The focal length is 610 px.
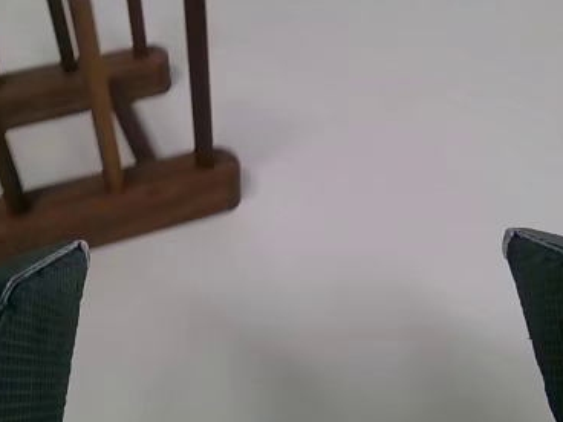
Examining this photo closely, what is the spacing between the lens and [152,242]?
0.804ft

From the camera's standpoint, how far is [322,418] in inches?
7.01

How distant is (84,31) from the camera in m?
0.19

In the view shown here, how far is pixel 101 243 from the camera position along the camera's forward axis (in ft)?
0.78

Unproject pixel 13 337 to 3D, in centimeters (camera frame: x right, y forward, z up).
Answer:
(-3.2, 6.9, -1.5)

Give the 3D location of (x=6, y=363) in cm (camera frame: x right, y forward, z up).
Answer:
(-3.2, 6.8, -1.8)

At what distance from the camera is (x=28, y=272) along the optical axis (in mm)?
78

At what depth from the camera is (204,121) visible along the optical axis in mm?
226

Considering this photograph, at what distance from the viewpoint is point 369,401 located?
0.18 metres

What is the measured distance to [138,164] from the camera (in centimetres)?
24.5

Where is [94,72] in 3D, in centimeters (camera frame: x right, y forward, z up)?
(-6.3, 19.9, 4.6)

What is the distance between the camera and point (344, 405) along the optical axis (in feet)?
0.59
